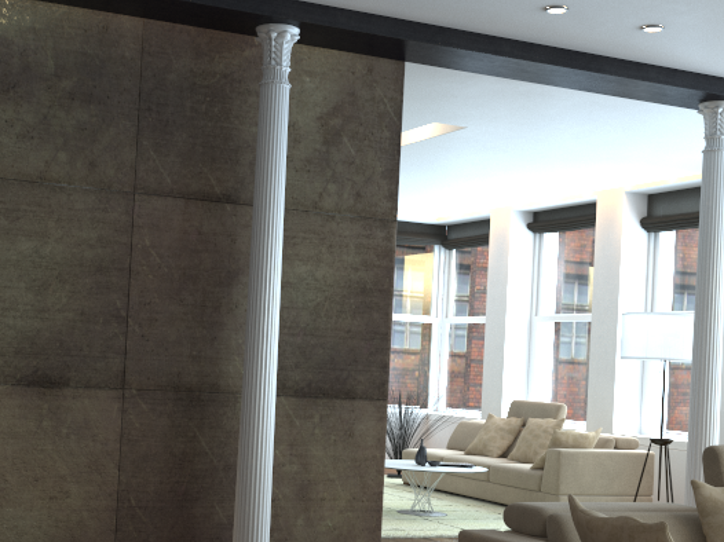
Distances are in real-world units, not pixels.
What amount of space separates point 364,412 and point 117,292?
5.10 ft

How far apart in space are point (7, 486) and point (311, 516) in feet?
5.49

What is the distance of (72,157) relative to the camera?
6.04 metres

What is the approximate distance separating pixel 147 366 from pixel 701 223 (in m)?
3.57

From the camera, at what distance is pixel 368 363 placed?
22.2ft

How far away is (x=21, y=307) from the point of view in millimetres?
5881

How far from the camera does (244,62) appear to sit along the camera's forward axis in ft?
21.4

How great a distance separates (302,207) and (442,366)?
8837mm

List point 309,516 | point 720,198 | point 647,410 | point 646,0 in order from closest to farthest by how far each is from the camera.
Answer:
point 646,0 < point 309,516 < point 720,198 < point 647,410

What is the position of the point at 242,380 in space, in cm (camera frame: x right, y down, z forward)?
(-61, 56, 620)

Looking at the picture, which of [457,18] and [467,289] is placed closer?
[457,18]

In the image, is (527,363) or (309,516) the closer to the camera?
(309,516)

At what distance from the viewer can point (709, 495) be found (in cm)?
463

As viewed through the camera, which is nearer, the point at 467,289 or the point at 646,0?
the point at 646,0

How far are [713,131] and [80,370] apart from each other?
412cm

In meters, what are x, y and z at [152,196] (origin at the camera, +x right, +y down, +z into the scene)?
(-1.08, -0.39, 6.23)

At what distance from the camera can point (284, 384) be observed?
257 inches

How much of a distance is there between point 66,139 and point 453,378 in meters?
9.54

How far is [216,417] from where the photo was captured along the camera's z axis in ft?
20.8

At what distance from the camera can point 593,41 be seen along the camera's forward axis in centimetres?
681

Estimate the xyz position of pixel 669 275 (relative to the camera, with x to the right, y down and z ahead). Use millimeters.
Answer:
(2906, 56, 11917)

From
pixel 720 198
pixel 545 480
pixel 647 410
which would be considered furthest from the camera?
pixel 647 410

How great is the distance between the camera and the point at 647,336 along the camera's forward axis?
32.0 ft
